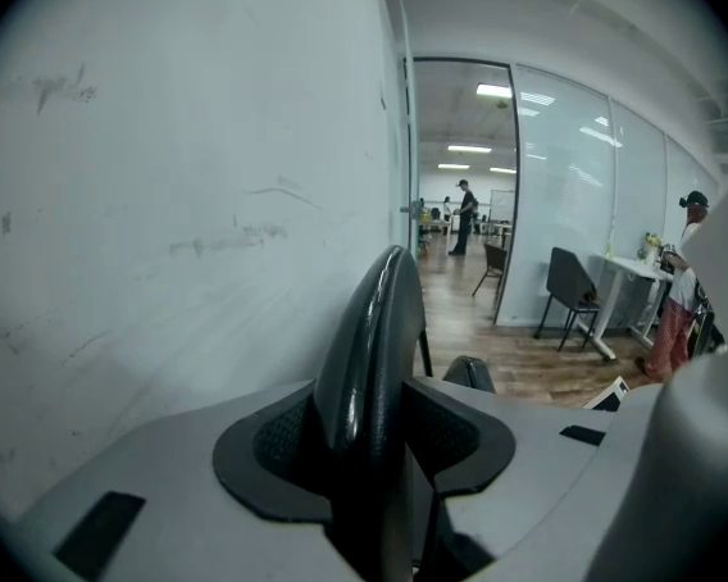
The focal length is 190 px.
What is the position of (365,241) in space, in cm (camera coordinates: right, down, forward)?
(0.5, -11.8, 45.2)

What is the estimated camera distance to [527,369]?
3.694 ft

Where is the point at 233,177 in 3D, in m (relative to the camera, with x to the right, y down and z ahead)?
(-0.081, -0.071, 0.096)

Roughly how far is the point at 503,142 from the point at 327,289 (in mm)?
6093

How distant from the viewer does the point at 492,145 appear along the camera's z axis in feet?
11.944

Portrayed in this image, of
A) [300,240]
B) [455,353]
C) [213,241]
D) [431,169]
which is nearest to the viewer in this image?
[213,241]

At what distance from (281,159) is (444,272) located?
333.9 centimetres

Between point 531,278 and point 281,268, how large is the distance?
2.032 meters

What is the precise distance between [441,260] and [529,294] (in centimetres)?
243.1

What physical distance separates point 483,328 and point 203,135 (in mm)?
2038

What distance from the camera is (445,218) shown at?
4.311 m

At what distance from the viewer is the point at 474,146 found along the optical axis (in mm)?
3655

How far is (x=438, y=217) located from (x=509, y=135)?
9.879 feet

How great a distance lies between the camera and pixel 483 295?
2.282m

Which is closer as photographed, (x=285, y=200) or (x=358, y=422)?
(x=358, y=422)

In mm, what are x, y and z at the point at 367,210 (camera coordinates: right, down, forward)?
(8, -188, 433)

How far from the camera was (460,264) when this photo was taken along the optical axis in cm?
355.3

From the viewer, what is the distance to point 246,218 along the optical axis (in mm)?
113

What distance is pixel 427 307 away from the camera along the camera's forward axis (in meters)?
2.088

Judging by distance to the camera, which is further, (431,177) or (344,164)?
(431,177)

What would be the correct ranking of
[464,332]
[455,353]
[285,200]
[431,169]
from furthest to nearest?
1. [431,169]
2. [464,332]
3. [455,353]
4. [285,200]

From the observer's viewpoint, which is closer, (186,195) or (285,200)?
(186,195)

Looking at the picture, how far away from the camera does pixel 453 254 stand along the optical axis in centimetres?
417.6
